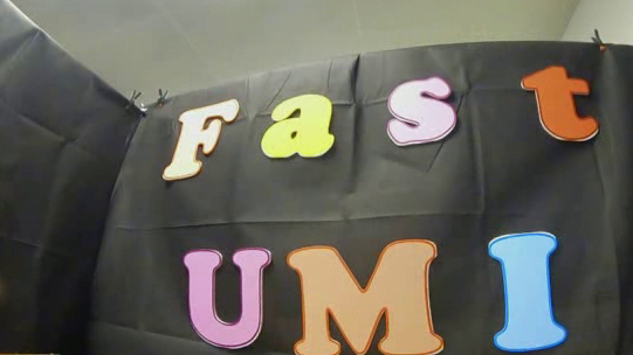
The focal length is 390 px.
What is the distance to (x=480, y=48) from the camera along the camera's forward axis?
3.656 ft

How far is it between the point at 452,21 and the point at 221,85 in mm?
1636

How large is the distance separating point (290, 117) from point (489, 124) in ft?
1.93

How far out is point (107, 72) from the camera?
2678 millimetres

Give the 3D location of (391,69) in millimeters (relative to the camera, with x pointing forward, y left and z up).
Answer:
(1176, -221, 399)

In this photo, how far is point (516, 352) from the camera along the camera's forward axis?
0.65 m

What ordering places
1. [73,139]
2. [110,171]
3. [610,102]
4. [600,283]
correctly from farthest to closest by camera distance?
[110,171]
[73,139]
[610,102]
[600,283]

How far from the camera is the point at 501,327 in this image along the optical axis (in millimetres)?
684

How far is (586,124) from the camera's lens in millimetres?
846

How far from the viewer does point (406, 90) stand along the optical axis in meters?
1.10

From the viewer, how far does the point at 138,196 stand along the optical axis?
127.1 cm

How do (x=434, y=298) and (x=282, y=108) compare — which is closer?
(x=434, y=298)

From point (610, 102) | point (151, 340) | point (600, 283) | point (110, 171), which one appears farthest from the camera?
point (110, 171)

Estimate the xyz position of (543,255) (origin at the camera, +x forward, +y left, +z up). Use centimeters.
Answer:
(72.6, -49.6, -17.3)

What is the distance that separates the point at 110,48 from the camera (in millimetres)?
2412

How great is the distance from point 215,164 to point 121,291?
561 mm

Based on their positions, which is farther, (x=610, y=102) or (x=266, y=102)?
(x=266, y=102)

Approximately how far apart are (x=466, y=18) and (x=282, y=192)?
6.463 ft

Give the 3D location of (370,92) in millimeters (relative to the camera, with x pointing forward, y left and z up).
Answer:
(1148, -154, 298)

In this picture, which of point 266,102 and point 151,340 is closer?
point 151,340

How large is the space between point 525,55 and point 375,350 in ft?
3.51

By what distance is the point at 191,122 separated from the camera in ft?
4.45

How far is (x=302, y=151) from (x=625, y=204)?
86.8 centimetres
